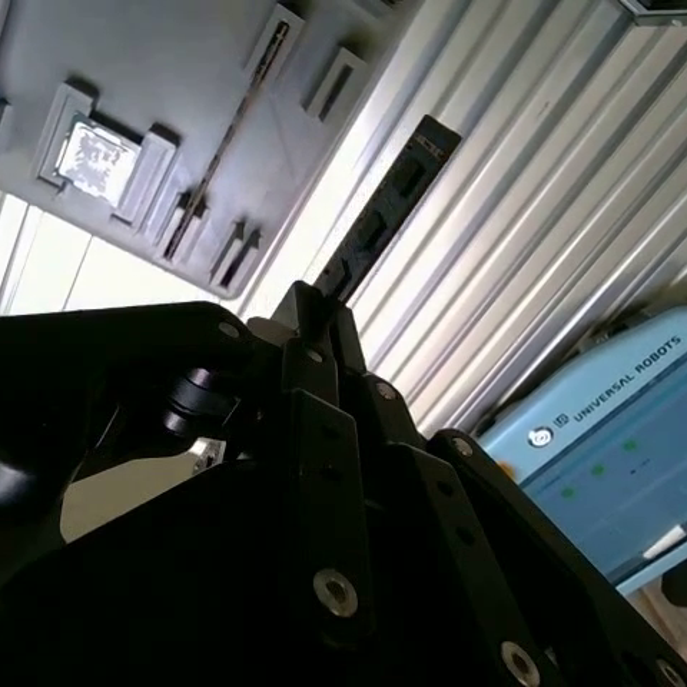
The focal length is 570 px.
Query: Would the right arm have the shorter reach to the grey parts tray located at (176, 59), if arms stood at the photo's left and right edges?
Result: no
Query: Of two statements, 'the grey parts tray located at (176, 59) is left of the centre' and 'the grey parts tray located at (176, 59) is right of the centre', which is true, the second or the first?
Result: the first
